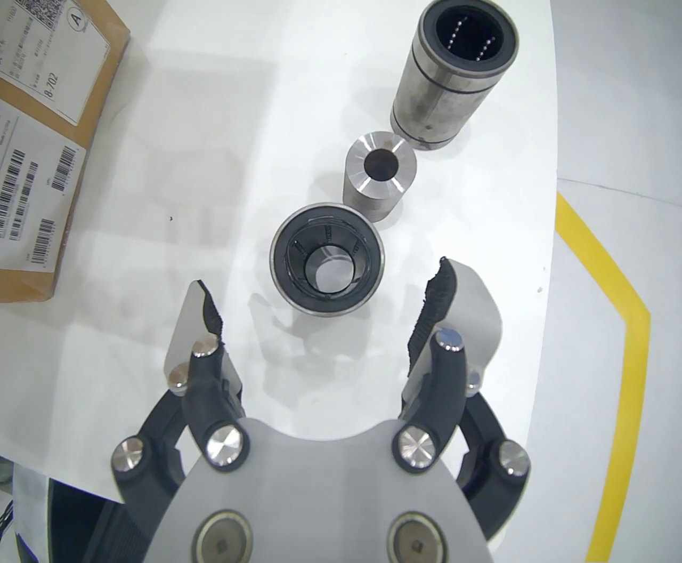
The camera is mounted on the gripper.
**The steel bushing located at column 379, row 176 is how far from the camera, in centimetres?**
~14.2cm

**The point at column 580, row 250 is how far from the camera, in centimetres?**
~76.0cm

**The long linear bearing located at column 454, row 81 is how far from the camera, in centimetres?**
~11.7cm

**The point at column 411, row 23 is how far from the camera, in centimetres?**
~18.7cm

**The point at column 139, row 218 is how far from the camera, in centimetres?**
~18.6cm

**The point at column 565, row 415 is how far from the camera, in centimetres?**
~71.2cm

